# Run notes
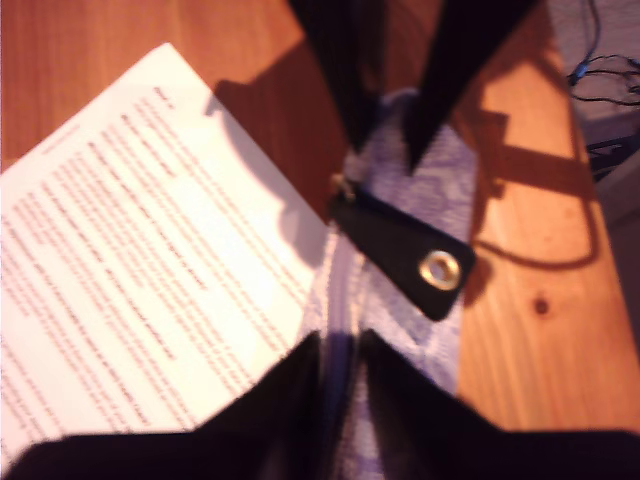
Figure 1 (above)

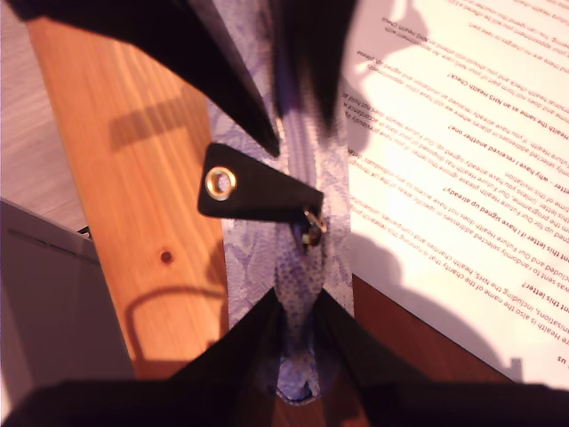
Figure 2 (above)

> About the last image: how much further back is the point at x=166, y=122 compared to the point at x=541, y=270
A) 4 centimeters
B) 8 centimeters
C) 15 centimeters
A)
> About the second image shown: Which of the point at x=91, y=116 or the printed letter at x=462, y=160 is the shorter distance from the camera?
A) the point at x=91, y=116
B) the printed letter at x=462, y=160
B)
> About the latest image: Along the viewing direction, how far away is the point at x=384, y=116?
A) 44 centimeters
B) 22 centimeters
B)
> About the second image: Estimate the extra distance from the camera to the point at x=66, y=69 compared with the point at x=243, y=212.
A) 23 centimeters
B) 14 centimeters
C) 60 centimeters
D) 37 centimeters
B)
